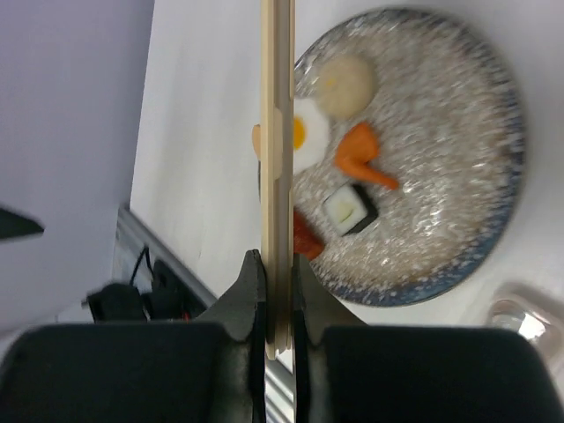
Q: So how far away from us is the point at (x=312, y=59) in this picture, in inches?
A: 14.2in
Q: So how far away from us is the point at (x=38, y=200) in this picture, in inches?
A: 26.8in
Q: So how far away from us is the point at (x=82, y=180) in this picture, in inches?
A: 28.3in
